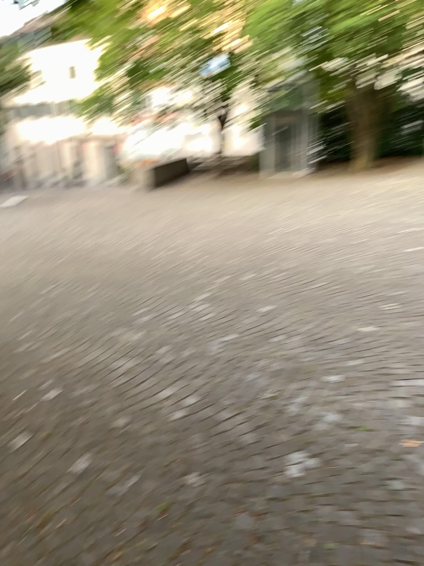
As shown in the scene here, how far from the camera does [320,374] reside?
3239 mm

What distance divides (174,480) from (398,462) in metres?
1.12

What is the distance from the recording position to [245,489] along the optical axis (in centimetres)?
228

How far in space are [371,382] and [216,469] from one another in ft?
3.99

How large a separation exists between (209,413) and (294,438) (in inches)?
22.4

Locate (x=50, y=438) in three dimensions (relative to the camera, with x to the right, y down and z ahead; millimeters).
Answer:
(-983, 943, 2877)

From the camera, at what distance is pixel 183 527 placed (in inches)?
83.0

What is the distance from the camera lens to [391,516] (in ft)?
6.72

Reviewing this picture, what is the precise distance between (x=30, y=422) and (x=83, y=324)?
1.65 meters

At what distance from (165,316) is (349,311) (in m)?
1.76

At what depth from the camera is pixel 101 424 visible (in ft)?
9.65

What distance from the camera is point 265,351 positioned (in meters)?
3.69

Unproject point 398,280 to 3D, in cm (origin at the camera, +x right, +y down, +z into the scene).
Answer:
(196, -2, 495)

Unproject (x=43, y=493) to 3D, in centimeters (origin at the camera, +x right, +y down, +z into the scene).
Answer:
(-87, 108, 243)

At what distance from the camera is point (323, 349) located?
11.8 ft

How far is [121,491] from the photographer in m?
2.37

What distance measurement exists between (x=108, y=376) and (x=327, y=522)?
78.9 inches

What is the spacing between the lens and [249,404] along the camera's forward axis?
297 centimetres
